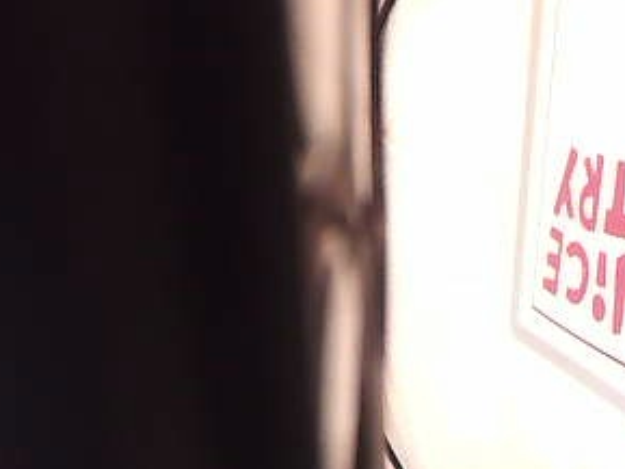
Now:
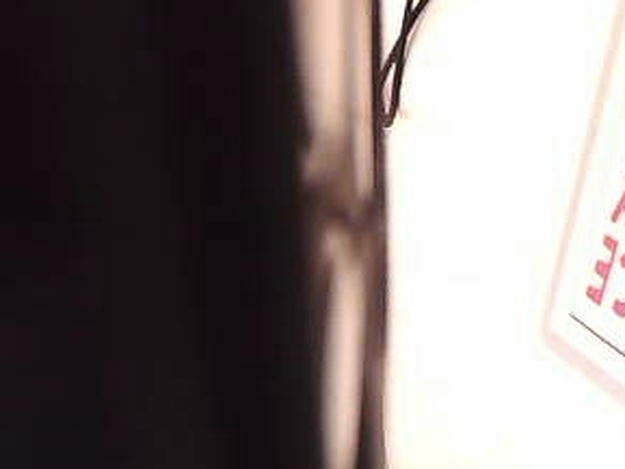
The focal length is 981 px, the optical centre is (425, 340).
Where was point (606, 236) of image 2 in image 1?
[552, 229]
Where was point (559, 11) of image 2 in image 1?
[496, 14]
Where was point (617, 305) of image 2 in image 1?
[569, 293]
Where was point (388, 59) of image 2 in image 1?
hidden
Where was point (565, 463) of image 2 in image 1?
[561, 448]
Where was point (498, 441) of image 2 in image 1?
[501, 435]
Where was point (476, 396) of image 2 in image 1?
[478, 394]
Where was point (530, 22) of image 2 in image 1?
[474, 27]
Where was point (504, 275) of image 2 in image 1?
[485, 274]
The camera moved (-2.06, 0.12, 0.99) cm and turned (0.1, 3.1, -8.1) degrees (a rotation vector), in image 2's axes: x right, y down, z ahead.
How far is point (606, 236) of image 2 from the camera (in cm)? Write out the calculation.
In image 1: (552, 229)
Lens distortion: small
With the camera's turn undone = (552, 229) rotated by (-0.1, -3.1, 8.1) degrees = (513, 247)
Parallax in x = 513 - 606 = -93 px
Pixels from centre = 513 - 425 = 88 px
Depth = (focal length * move right - pixels from centre * move ahead) / parallax = (981 * (-2.06) - 88 * 0.99) / (-93) = (-2020.86 - 87.12) / (-93) = -2107.98 / (-93) = 22.7 cm
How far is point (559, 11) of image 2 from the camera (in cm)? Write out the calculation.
In image 1: (496, 14)
Lens distortion: small
With the camera's turn undone = (496, 14) rotated by (-0.1, -3.1, 8.1) degrees = (488, 27)
Parallax in x = 488 - 559 = -71 px
Pixels from centre = 488 - 425 = 63 px
Depth = (focal length * move right - pixels from centre * move ahead) / parallax = (981 * (-2.06) - 63 * 0.99) / (-71) = (-2020.86 - 62.37) / (-71) = -2083.23 / (-71) = 29.3 cm
